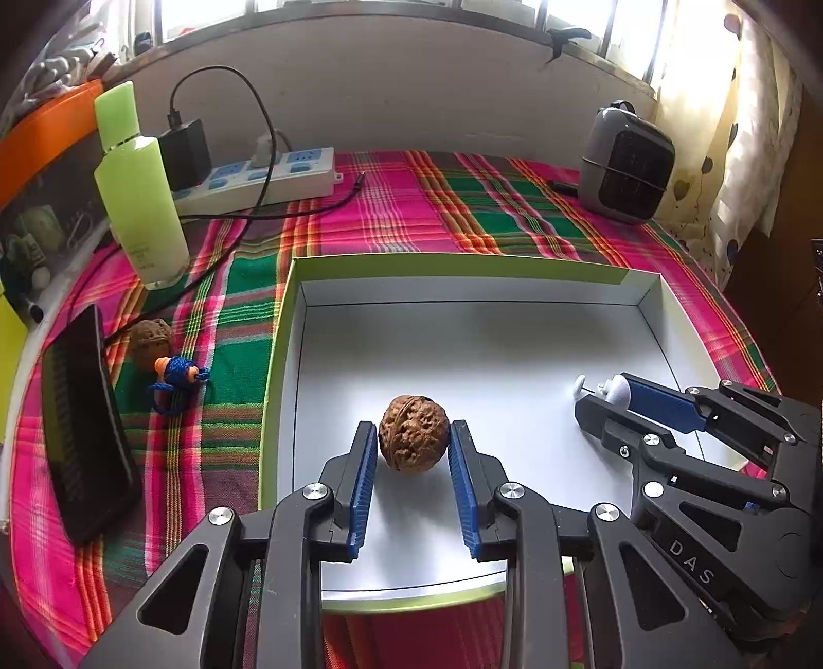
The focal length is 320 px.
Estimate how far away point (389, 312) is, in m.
0.171
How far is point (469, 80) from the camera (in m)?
0.328
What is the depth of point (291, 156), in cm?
26.0
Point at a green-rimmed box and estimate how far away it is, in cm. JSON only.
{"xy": [281, 361], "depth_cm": 12.1}
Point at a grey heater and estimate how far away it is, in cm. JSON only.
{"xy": [630, 160], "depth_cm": 23.1}
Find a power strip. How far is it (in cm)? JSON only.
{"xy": [257, 180], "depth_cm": 22.7}
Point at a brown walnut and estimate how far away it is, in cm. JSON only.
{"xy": [413, 435], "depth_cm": 10.8}
